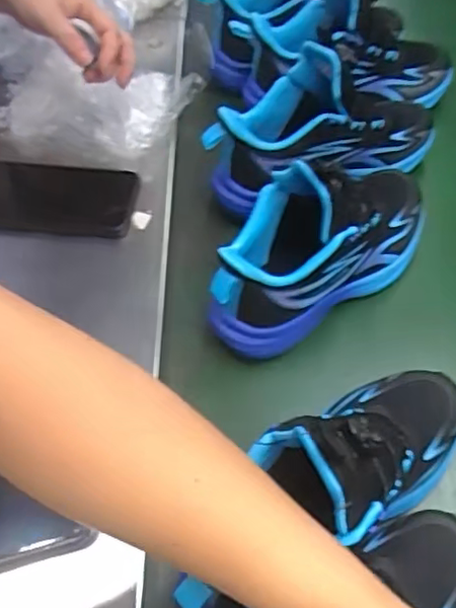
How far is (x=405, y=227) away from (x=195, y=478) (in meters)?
0.413

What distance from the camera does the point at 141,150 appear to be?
64.9 cm

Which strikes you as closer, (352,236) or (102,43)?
(352,236)

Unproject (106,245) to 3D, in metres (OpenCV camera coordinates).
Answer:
(-0.110, -0.054, 0.600)

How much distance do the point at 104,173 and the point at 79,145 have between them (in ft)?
0.185

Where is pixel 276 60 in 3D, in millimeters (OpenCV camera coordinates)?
(52, -254, 657)

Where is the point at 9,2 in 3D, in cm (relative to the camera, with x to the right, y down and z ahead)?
(-19.7, -27.6, 60.8)

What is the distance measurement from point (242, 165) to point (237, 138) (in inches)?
1.52

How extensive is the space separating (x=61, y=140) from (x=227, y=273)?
30.8 centimetres

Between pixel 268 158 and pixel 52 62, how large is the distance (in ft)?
0.955

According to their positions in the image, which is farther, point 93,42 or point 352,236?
point 93,42

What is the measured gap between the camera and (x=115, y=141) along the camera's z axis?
0.658m

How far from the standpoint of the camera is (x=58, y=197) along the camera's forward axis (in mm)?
672

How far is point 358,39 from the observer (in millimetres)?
641

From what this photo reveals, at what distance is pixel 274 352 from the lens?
20.71 inches

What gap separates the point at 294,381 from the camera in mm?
550

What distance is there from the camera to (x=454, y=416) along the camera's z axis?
0.448 m

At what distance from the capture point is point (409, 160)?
65.1 cm

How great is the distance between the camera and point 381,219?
0.552 meters

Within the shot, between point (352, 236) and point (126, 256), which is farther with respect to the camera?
point (126, 256)

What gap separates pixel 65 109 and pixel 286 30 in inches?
9.86
